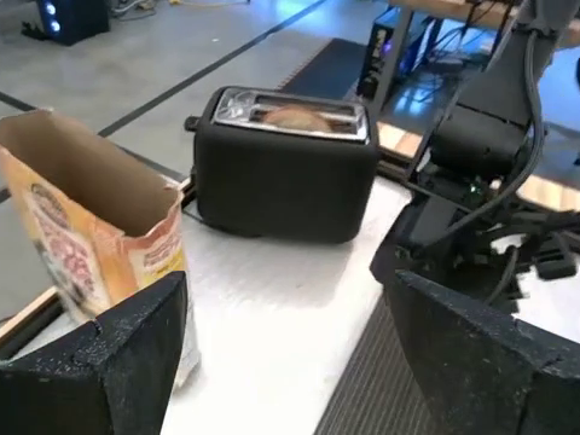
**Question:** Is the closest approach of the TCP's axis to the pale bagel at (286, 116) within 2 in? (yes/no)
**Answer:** yes

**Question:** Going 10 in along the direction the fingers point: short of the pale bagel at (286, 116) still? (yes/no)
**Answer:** yes

